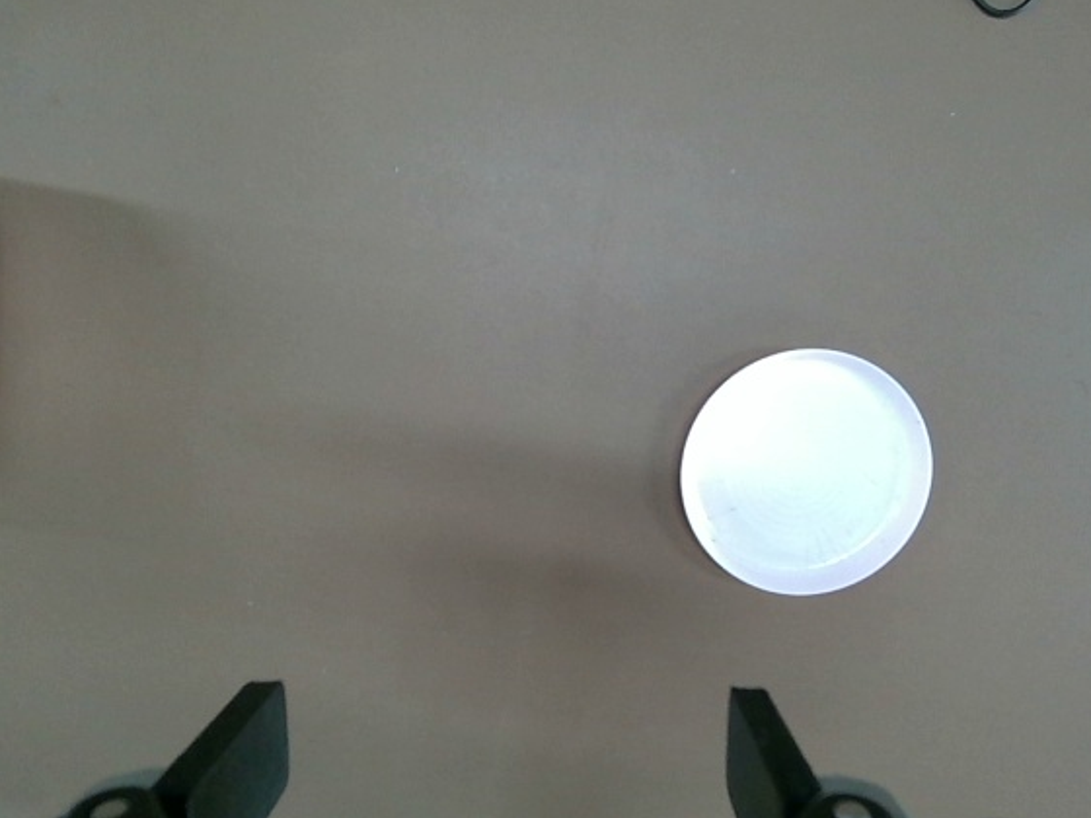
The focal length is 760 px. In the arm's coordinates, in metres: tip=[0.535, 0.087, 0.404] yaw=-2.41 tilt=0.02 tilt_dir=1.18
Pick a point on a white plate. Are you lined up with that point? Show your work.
White plate: pixel (807, 452)
Where the gripper would land: (553, 443)
Offset right in the image ≈ 0.190 m
Offset up in the image ≈ -0.008 m
Image right, in the arm's axes = (cos(yaw), sin(yaw)) = (cos(-2.41), sin(-2.41)) = (-0.744, -0.668)
Image up, in the arm's axes = (-sin(yaw), cos(yaw)) = (0.668, -0.744)
Move = offset right · image right + offset up · image up = 0.190 · (-0.744, -0.668) + (-0.008) · (0.668, -0.744) = (-0.147, -0.121) m
Goal = tip + move = (0.535, 0.087) + (-0.147, -0.121) = (0.388, -0.034) m
Distance to move = √((-0.147)² + (-0.121)²) = 0.190 m
Lined up (within 0.02 m)? 0.190 ≥ 0.02, so no
